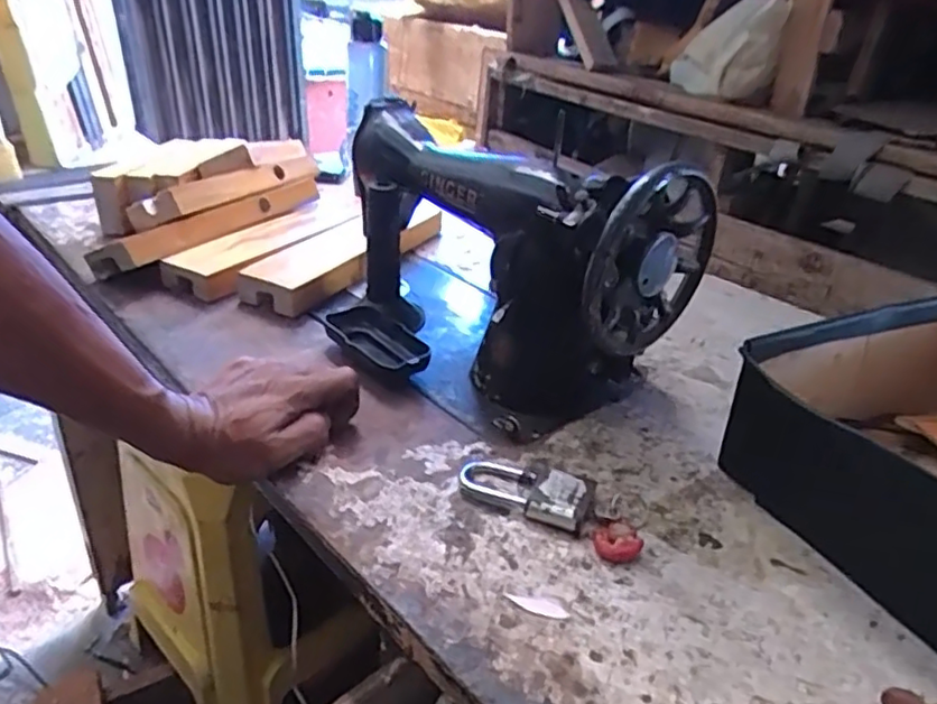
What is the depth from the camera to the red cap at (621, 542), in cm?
43.8
